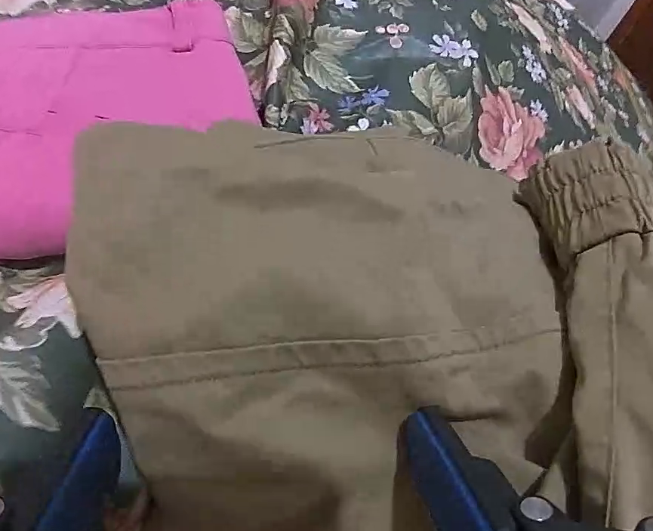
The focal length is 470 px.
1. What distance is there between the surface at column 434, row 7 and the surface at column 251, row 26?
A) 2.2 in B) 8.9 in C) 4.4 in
C
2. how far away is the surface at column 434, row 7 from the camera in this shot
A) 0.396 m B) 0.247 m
B
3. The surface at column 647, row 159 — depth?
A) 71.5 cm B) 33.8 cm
B
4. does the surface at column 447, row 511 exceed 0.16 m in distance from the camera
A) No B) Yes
A
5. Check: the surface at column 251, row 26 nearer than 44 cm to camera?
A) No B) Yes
B
